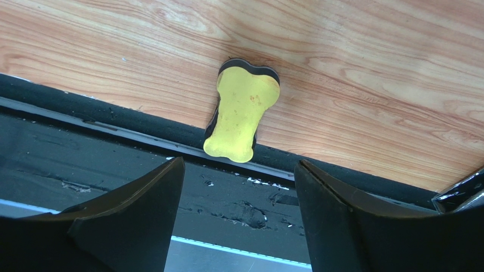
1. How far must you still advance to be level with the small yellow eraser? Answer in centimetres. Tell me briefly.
Still 2.9 cm.
